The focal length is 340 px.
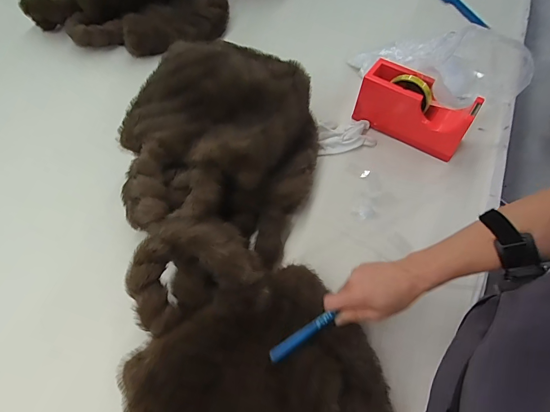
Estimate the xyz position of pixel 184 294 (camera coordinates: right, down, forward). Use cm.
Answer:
(-11.8, 11.5, 44.5)

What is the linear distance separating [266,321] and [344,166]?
327 mm

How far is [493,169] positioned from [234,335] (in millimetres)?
540

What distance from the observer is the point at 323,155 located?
0.640 metres

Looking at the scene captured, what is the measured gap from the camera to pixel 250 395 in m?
0.383

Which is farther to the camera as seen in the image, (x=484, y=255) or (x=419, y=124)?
(x=419, y=124)

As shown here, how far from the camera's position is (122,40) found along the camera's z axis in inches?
31.05

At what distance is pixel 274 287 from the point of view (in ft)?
1.480

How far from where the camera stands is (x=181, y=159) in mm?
547

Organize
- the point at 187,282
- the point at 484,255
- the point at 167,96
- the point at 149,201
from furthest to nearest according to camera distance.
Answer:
1. the point at 167,96
2. the point at 149,201
3. the point at 187,282
4. the point at 484,255

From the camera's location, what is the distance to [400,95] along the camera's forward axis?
0.589 metres

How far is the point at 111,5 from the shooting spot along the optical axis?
0.782 meters

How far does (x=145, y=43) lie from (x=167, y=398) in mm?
704

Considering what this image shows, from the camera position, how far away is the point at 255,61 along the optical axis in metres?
0.557

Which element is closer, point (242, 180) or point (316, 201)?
point (242, 180)

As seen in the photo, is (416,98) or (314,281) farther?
(416,98)

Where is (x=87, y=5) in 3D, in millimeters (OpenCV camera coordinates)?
(-423, -454, 772)

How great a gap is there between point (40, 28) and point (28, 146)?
1.021 ft

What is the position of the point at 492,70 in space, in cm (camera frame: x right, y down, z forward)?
(42.6, -26.6, 67.0)

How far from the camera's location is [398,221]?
1.868 feet

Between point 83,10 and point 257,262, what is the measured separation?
729 mm

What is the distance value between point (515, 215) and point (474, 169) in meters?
0.273

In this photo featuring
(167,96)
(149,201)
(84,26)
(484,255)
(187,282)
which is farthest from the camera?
(84,26)
